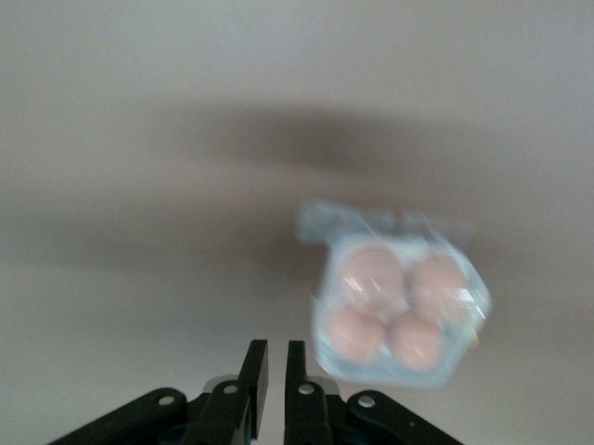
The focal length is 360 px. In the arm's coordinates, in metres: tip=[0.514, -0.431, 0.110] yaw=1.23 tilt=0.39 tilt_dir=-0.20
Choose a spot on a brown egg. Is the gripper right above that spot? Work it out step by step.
Brown egg: at (355, 333)
Going straight down, the gripper lands at: (275, 234)
Error right in the picture ≈ 0.054 m
Error up in the picture ≈ -0.055 m
Picture right, in the arm's axes = (cos(yaw), sin(yaw)) = (cos(1.23), sin(1.23)) = (0.334, 0.942)
Picture up, in the arm's axes = (-sin(yaw), cos(yaw)) = (-0.942, 0.334)
Move = error right * picture right + error up * picture up = 0.054 * (0.334, 0.942) + (-0.055) * (-0.942, 0.334) = (0.070, 0.032) m
New position = tip + move = (0.514, -0.431) + (0.070, 0.032) = (0.584, -0.399) m
Distance to move = sqrt(0.070^2 + 0.032^2) = 0.077 m
Lined up (within 0.02 m)? 0.077 >= 0.02, so no
